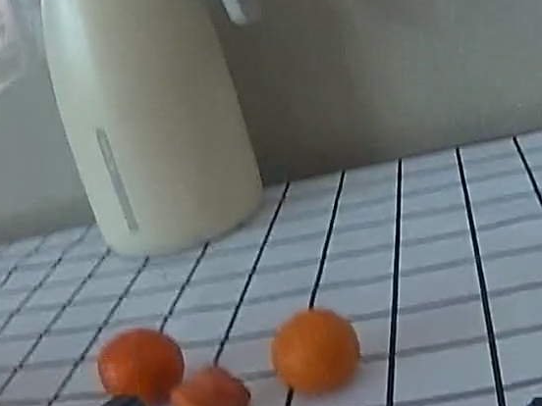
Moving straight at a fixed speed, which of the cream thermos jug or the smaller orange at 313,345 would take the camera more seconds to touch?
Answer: The cream thermos jug
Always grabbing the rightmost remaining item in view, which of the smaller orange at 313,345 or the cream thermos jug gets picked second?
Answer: The cream thermos jug
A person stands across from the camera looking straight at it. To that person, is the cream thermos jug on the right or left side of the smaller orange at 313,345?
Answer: Right
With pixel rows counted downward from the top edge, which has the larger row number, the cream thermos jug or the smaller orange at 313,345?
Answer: The smaller orange
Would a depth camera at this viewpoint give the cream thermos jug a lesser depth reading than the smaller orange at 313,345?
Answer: No
